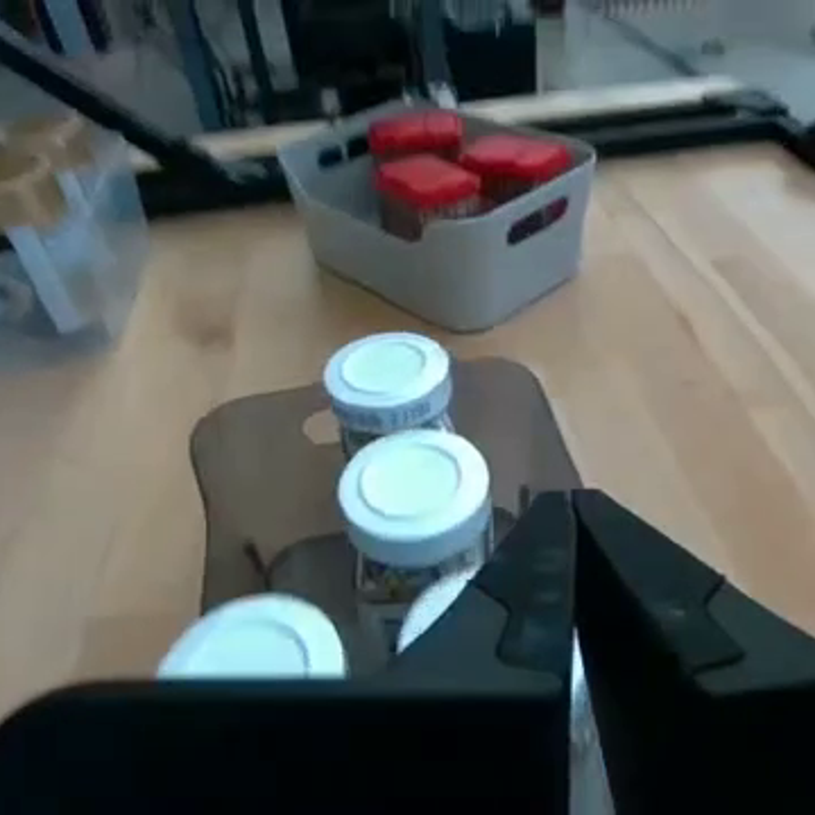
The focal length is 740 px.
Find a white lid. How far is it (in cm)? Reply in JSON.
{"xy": [415, 476], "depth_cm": 22.0}
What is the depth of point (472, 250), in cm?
42.8
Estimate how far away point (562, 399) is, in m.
0.42
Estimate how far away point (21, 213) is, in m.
0.45
